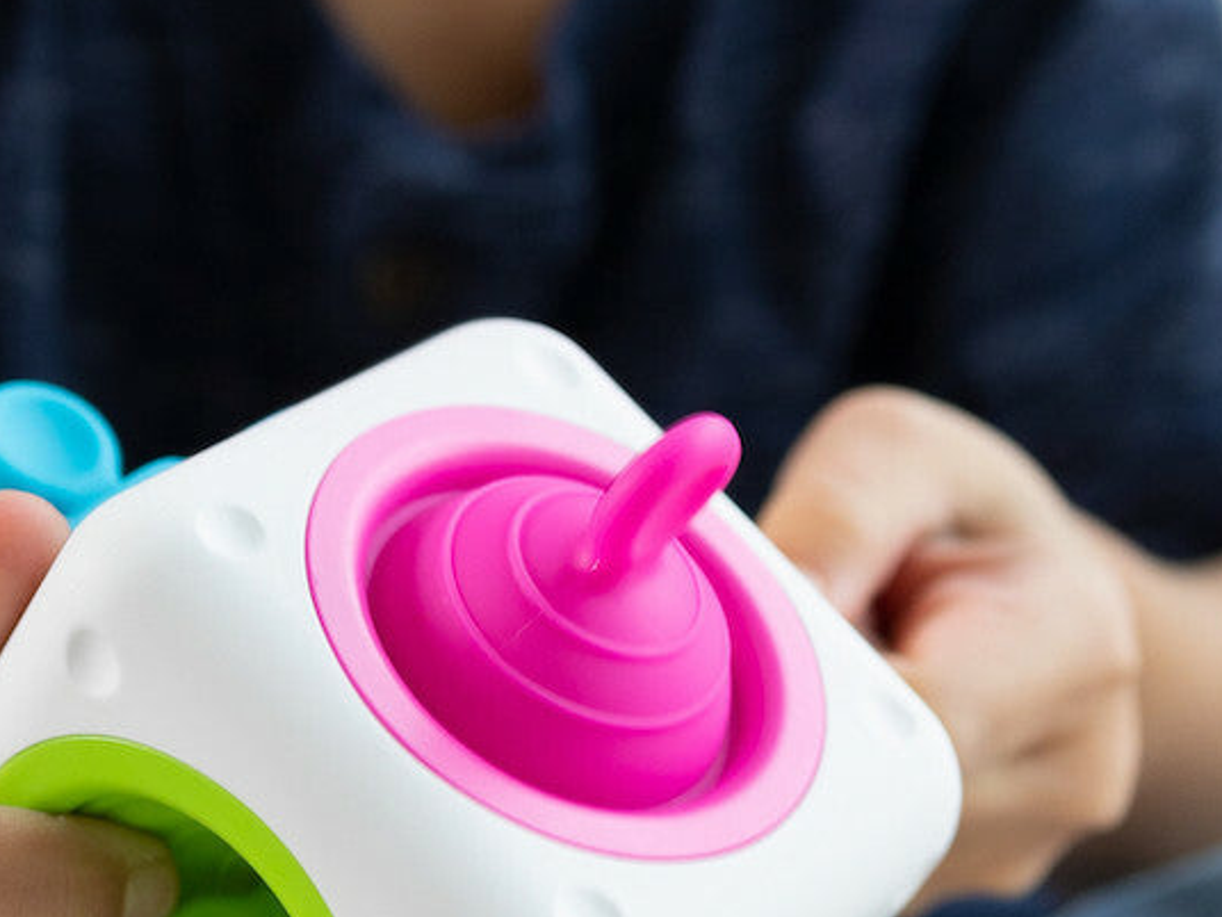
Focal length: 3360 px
What is the maximum extent of the pink recessed circle seen at x=717, y=553 (centimeters)? 6.8
If I'm looking through this camera, how far away is the toy cube seen at x=438, y=833 (centimeters)? 36.4
In three-dimensional space, how far apart are the toy cube seen at x=438, y=833 and the pink recessed circle seen at x=717, y=553 (centimeters)? 7.1
Where along the depth axis is the pink recessed circle seen at x=717, y=553, counting from the camera (centimeters)? 41.4
